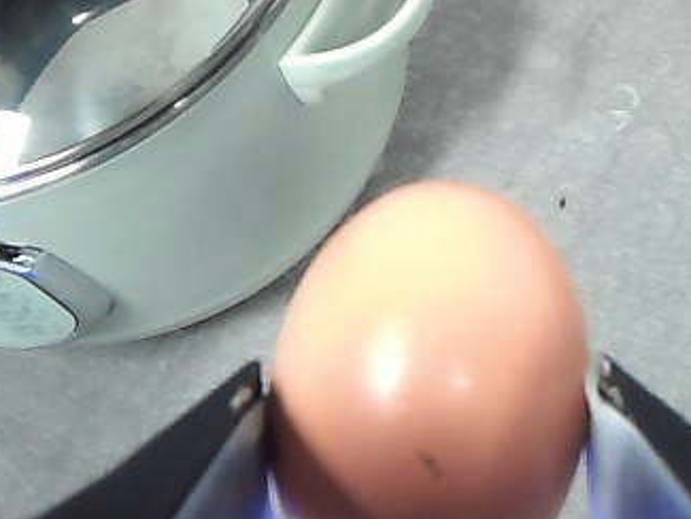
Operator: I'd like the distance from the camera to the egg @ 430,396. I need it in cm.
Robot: 10.7 cm
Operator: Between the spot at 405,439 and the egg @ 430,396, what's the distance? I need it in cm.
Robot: 0.5 cm
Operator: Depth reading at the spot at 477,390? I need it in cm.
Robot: 10.8 cm
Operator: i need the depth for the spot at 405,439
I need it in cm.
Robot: 10.7 cm
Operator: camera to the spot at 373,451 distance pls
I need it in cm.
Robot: 10.8 cm
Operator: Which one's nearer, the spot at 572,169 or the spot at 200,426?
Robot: the spot at 200,426
